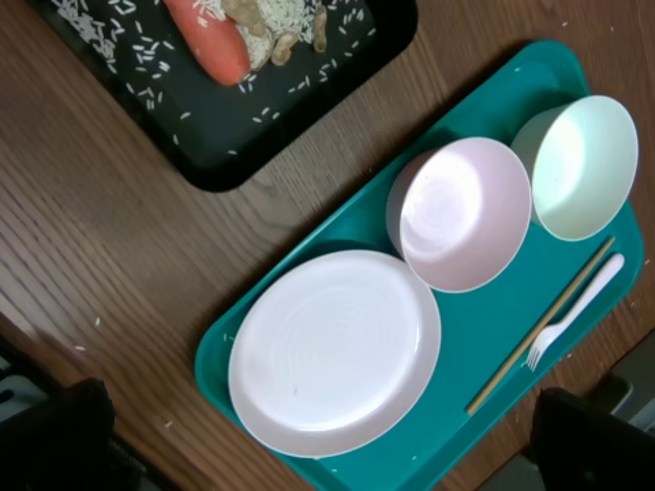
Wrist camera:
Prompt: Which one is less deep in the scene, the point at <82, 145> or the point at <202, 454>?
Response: the point at <82, 145>

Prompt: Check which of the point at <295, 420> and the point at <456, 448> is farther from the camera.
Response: the point at <456, 448>

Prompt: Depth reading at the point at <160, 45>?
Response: 27.1 centimetres

